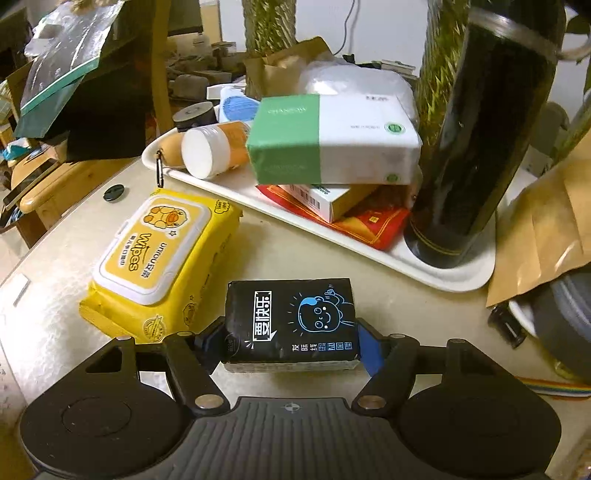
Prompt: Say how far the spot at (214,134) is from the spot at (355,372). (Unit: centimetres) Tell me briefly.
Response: My estimate is 23.2 centimeters.

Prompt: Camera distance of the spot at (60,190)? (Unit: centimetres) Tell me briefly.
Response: Close to 38.8 centimeters.

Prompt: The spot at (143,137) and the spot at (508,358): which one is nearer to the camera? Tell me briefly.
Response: The spot at (508,358) is in front.

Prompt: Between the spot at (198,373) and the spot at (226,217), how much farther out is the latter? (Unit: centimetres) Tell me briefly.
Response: Around 14.2 centimeters, I think.

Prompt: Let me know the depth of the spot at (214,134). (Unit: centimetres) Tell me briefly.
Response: Looks like 23.5 centimeters.

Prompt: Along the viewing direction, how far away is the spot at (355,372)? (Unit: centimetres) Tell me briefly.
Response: Depth: 16.7 centimeters.

